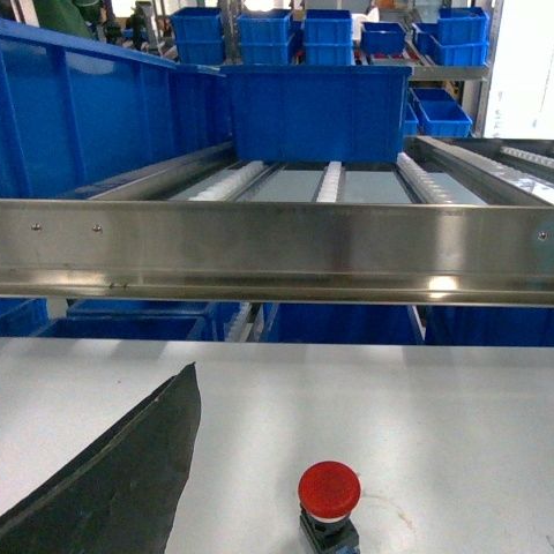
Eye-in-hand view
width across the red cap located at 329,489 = 37 mm
